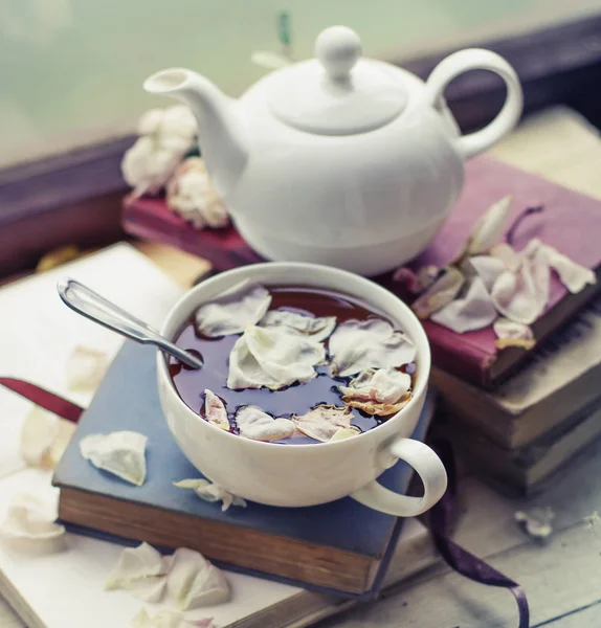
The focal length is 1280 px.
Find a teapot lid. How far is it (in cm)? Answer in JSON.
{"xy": [337, 89], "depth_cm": 59.2}
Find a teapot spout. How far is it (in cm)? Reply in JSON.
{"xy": [208, 122], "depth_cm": 59.4}
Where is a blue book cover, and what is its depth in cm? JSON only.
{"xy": [173, 467], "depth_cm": 56.5}
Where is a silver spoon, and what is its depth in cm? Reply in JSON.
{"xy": [118, 319], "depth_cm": 55.0}
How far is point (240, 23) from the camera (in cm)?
78.8
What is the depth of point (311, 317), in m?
0.58
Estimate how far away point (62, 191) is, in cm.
72.9
